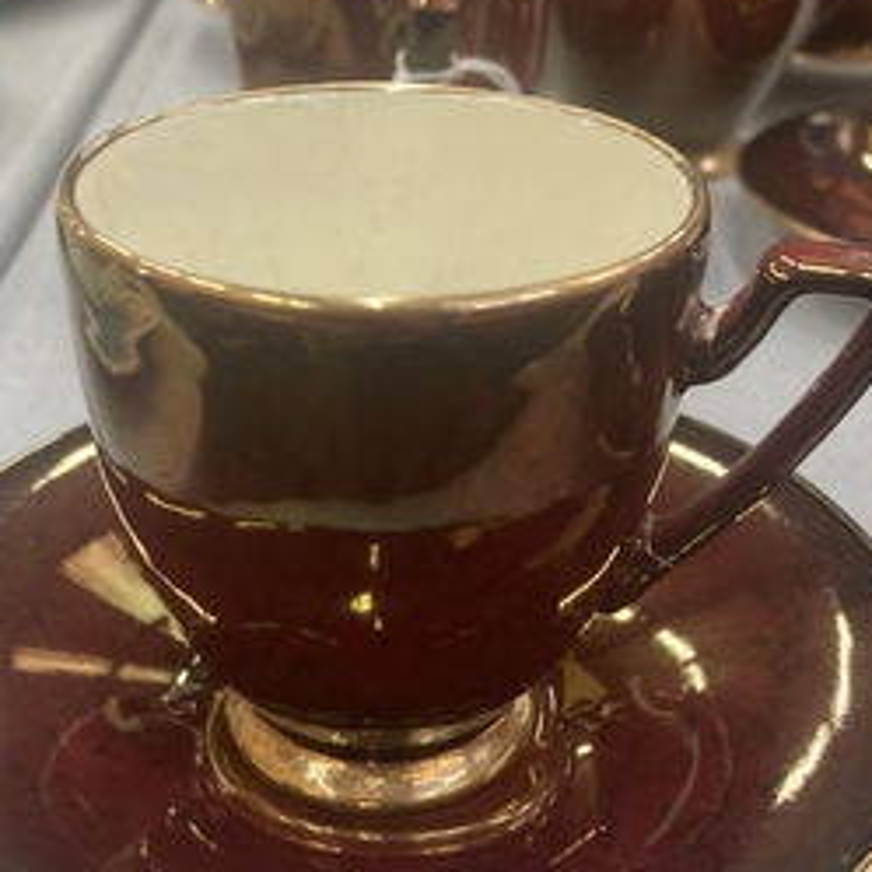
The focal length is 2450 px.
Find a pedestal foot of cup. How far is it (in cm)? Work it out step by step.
Location: (390, 779)
Endpoints: (211, 779), (562, 779)
Apparent size = 562 − 211 = 351 px
Actual size ≈ 3.8 cm
Depth = focal length × actual size ÷ apparent size = 2450 × 3.8 ÷ 351 = 26.5 cm
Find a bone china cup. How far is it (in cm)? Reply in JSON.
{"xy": [414, 407], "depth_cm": 24.3}
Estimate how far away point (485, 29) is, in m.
0.371
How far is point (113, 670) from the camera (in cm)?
28.1
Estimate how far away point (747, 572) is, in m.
0.295
